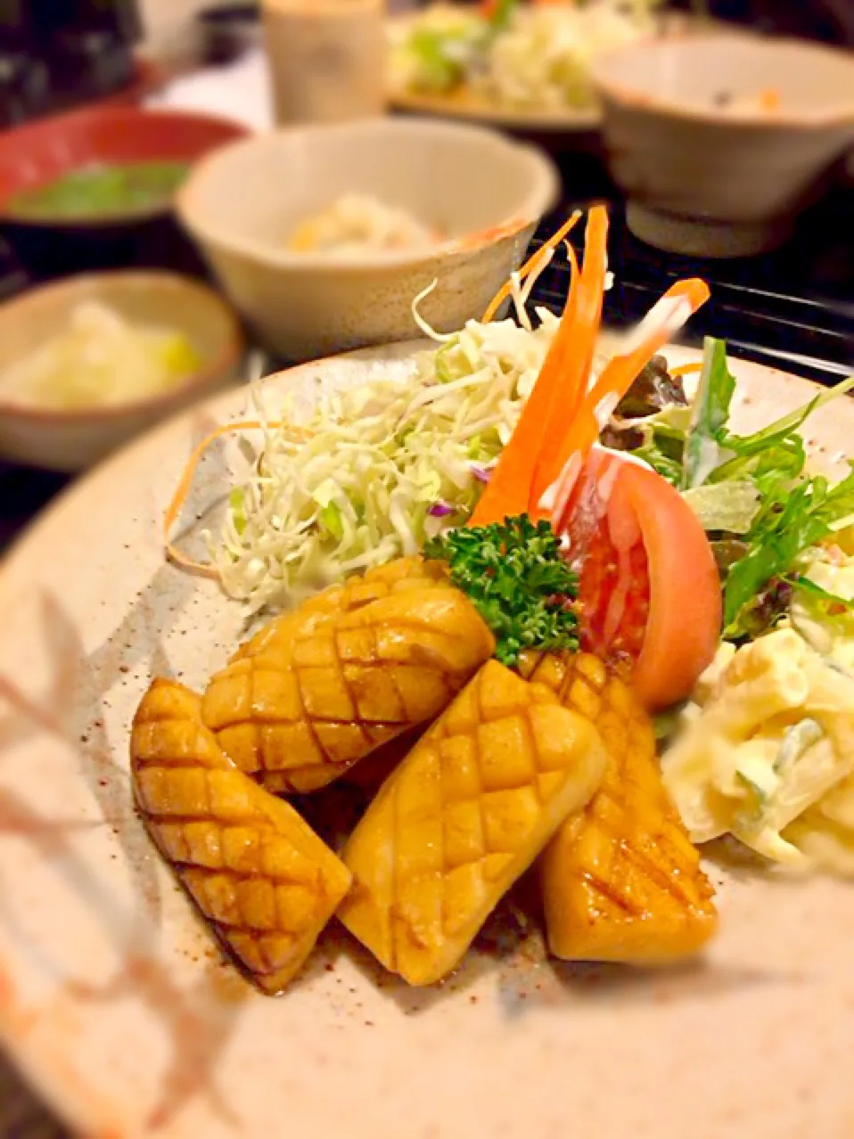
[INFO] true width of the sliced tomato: 0.032 m.
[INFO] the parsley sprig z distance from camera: 0.335 m.
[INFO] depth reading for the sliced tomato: 0.346 m.
